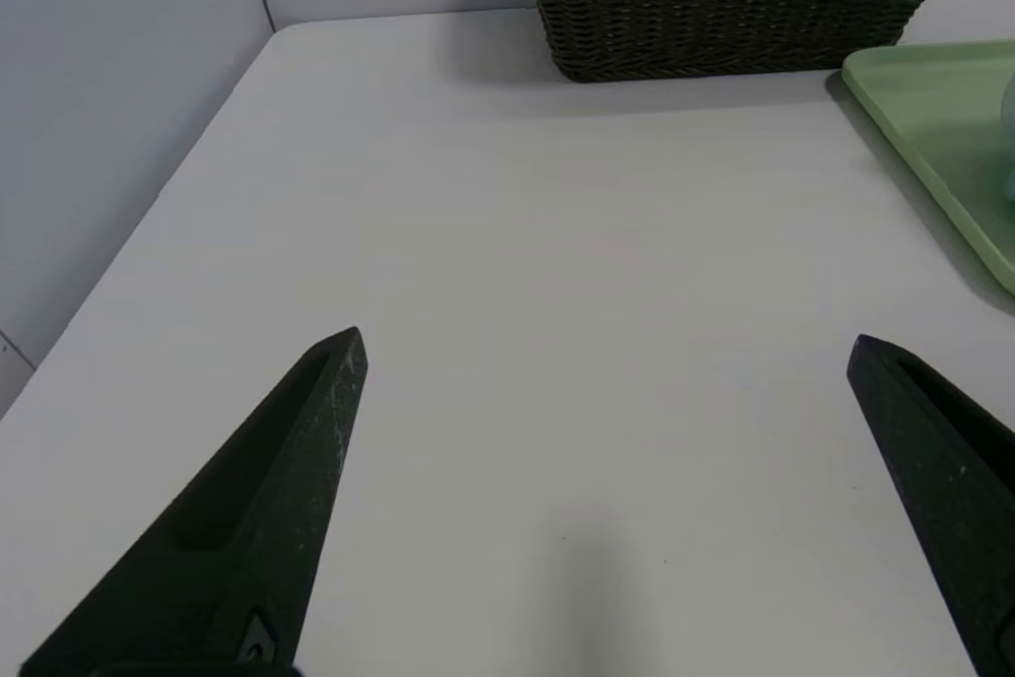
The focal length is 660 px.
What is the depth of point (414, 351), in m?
0.279
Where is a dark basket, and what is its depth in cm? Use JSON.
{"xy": [619, 39], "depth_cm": 42.4}
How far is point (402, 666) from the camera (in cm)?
18.8
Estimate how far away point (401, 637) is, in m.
0.194
